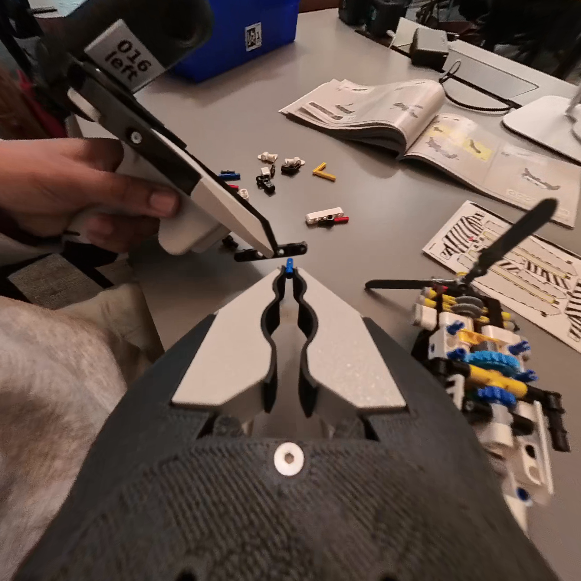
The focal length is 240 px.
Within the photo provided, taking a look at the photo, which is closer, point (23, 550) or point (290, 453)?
point (290, 453)

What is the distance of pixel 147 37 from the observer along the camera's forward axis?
0.155 metres

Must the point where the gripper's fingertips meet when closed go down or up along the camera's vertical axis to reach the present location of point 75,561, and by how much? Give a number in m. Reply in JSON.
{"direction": "down", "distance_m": 0.057}

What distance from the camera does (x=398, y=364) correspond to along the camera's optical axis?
0.246ft

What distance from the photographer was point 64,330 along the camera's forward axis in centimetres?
15.6

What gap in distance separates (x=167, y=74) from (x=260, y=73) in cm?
15.4

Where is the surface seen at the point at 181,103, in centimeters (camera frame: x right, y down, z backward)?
(-15.9, -27.3, -35.7)

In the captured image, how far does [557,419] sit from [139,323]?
33.3 centimetres

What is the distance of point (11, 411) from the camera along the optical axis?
4.19 inches

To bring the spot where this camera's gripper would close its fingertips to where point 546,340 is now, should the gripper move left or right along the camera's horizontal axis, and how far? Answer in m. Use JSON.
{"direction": "right", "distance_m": 0.198}

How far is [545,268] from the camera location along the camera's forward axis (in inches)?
8.81

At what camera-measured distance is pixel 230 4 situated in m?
0.357

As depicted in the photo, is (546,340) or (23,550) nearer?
(23,550)

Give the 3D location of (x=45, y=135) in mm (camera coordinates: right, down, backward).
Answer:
(-1376, -874, -1371)

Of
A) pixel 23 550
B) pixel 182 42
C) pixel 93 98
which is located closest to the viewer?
pixel 23 550

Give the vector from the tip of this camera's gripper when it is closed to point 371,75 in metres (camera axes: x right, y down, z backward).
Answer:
(0.142, -0.363, -0.275)

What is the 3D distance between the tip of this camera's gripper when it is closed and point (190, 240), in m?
0.072

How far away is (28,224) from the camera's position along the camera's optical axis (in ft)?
0.526

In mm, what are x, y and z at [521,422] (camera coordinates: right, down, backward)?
(99, 57, -105)

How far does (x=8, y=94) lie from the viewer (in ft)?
3.901

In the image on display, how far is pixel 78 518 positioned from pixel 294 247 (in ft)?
0.505

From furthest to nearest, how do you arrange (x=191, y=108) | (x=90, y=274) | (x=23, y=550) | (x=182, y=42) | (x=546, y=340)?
1. (x=90, y=274)
2. (x=191, y=108)
3. (x=546, y=340)
4. (x=182, y=42)
5. (x=23, y=550)

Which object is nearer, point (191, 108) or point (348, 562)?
point (348, 562)

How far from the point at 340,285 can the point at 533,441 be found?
14.0 centimetres

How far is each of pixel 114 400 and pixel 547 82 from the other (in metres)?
0.770

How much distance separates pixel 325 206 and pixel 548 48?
7.269 feet

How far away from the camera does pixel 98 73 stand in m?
0.136
